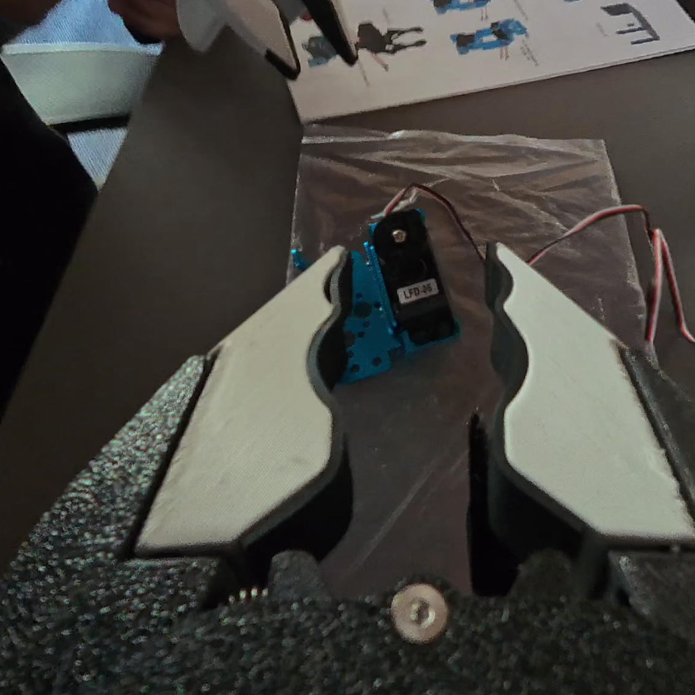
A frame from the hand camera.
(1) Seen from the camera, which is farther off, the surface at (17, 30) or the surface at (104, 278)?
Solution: surface at (17, 30)
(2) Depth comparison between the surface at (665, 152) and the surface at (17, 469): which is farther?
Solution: surface at (665, 152)
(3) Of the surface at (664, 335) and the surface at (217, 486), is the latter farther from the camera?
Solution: No
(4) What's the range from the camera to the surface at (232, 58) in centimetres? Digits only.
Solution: 29.2
